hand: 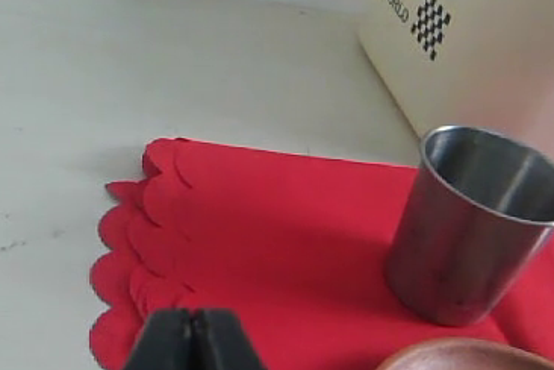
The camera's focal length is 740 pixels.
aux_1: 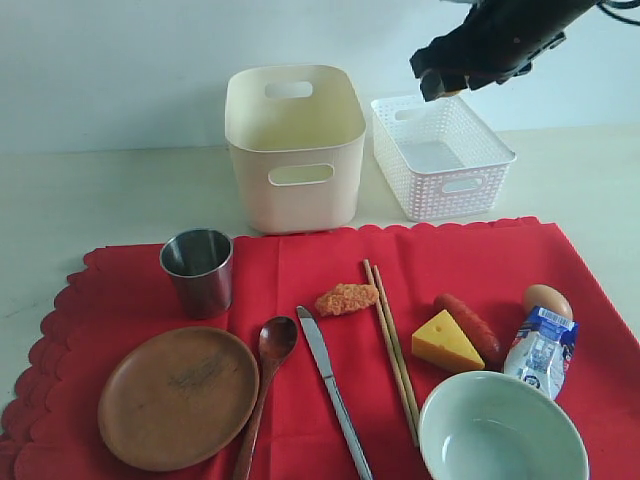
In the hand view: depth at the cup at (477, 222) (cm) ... 33
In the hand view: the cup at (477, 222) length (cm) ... 10
